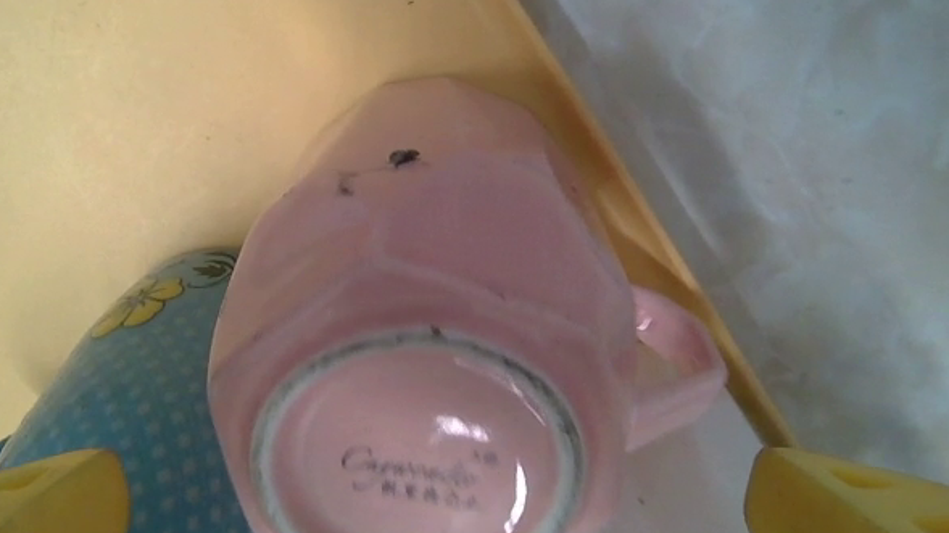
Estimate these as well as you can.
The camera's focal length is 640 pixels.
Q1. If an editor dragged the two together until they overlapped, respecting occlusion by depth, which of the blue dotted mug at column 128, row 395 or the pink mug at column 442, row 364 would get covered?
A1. The blue dotted mug

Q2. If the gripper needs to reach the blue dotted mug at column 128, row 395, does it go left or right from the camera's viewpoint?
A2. Left

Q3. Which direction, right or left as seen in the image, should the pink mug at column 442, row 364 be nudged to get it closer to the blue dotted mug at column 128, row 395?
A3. Left

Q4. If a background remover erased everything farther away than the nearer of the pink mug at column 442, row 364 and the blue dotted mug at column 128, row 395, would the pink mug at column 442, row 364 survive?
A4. Yes

